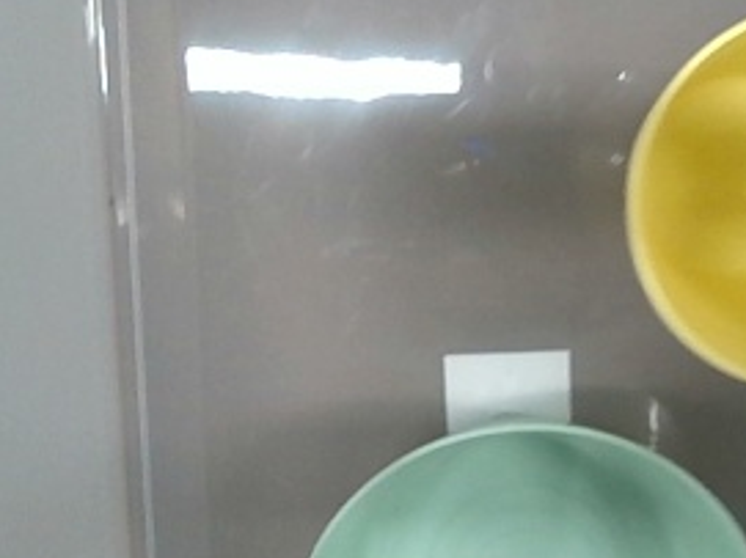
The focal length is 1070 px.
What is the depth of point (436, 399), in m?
0.306
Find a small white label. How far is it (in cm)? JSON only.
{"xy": [488, 386], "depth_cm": 30.5}
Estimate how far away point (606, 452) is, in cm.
29.6
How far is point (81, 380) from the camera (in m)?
0.290
